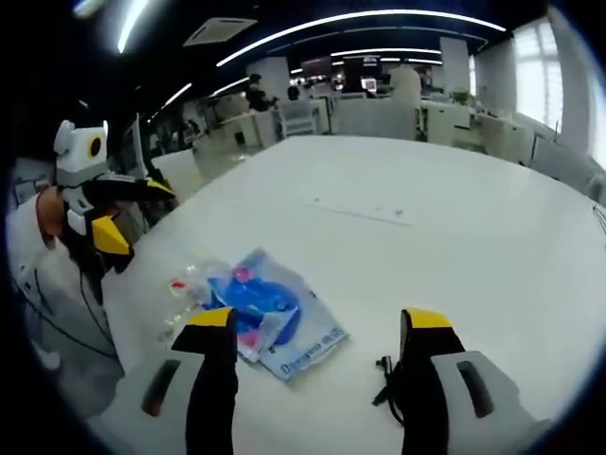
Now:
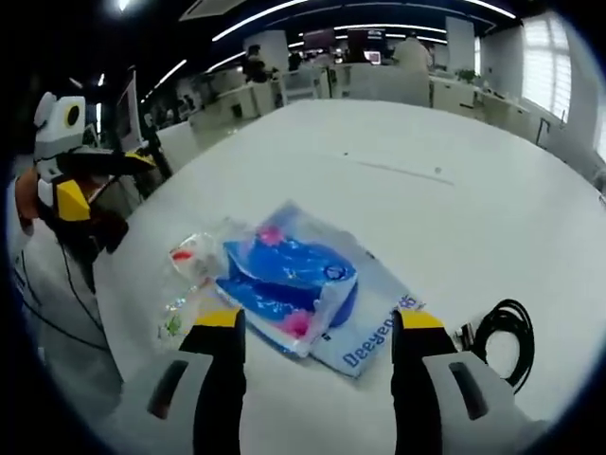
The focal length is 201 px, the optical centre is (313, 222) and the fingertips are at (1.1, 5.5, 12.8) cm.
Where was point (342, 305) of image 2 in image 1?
[282, 330]
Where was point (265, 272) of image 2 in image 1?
[235, 302]
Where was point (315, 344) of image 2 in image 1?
[262, 354]
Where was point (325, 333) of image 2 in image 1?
[271, 348]
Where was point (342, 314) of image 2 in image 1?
[284, 336]
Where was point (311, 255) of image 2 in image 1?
[269, 291]
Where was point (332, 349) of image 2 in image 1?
[275, 359]
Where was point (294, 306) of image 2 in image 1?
[251, 327]
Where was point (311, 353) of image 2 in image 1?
[259, 360]
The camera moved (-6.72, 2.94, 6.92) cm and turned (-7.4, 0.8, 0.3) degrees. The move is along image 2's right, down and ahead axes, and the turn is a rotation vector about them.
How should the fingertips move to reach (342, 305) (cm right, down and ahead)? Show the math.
Same point in image 1: (282, 330)
Lens distortion: too large to triangulate
Estimated depth ≈ 18.2 cm
Right of the camera ≈ 2.8 cm
Down from the camera ≈ 8.1 cm
From the fingertips = (right, down, depth) - fingertips = (2.8, 8.1, 18.2) - (1.1, 5.5, 12.8) = (1.7, 2.6, 5.4) cm
Between the fingers? no
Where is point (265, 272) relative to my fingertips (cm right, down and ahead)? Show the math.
Same point in image 1: (235, 302)
Lens distortion: too large to triangulate
Estimated depth ≈ 20.2 cm
Right of the camera ≈ -5.0 cm
Down from the camera ≈ 5.3 cm
From the fingertips = (right, down, depth) - fingertips = (-5.0, 5.3, 20.2) - (1.1, 5.5, 12.8) = (-6.1, -0.2, 7.4) cm
Between the fingers? no
